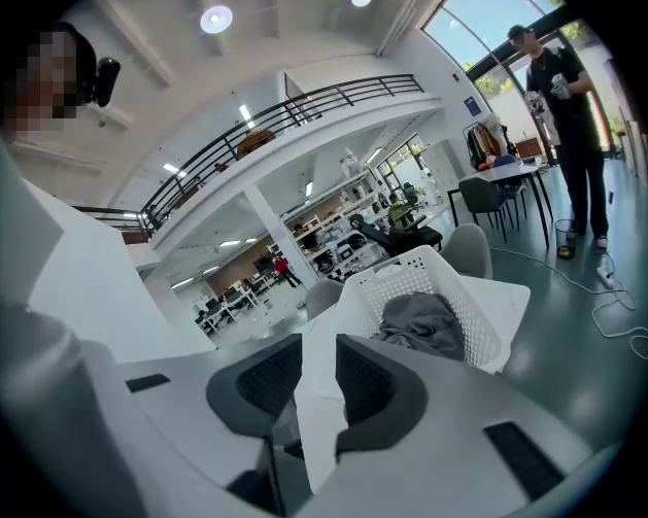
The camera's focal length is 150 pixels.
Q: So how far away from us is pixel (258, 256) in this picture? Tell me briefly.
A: 6.62 m.
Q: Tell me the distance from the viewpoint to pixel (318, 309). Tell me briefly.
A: 1.13 m or so.
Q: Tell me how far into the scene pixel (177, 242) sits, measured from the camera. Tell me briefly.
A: Depth: 2.39 m.
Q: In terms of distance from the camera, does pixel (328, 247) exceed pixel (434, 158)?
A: No.
